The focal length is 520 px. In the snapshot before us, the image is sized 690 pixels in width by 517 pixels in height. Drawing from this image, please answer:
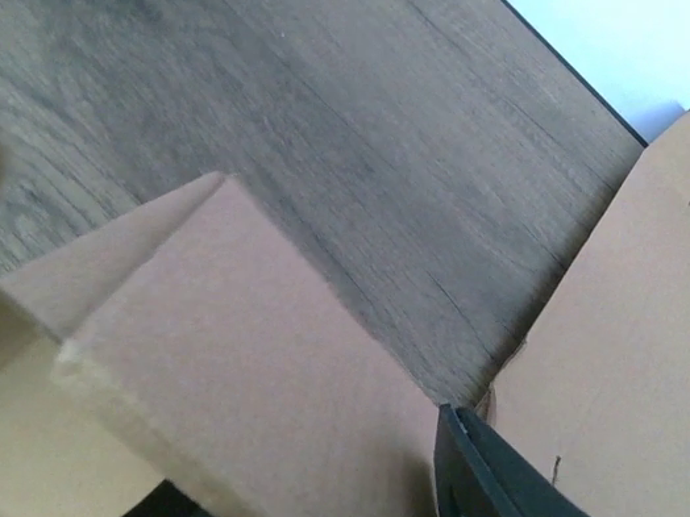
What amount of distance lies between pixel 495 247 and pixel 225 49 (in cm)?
22.0

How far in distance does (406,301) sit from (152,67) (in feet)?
0.678

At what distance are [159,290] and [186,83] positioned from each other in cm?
27.2

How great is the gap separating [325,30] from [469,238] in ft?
0.589

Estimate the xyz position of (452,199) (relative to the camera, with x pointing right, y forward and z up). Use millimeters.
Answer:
(73, 347, 40)

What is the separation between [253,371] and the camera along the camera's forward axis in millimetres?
75

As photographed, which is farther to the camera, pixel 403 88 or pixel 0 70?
pixel 403 88

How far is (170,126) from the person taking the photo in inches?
11.58

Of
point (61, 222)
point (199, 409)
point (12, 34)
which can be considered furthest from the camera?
point (12, 34)

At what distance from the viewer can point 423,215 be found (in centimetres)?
33.4

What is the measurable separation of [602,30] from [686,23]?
0.064m

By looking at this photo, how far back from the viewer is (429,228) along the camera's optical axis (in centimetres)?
33.2

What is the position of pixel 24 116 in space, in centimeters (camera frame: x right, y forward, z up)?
(-16.9, 26.7, 7.5)

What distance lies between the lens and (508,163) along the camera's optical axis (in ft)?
1.241

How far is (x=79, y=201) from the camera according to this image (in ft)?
0.857

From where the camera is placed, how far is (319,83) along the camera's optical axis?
1.129ft

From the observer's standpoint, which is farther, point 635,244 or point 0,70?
point 635,244

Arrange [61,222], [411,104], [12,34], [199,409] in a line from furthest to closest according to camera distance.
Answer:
[411,104], [12,34], [61,222], [199,409]

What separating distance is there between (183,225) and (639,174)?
0.413 m

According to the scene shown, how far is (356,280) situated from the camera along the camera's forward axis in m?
0.300

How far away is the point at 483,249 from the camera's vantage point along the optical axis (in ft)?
1.118

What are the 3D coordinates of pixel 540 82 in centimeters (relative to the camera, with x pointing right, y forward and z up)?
(16.4, 42.6, 14.8)

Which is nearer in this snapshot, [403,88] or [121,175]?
[121,175]
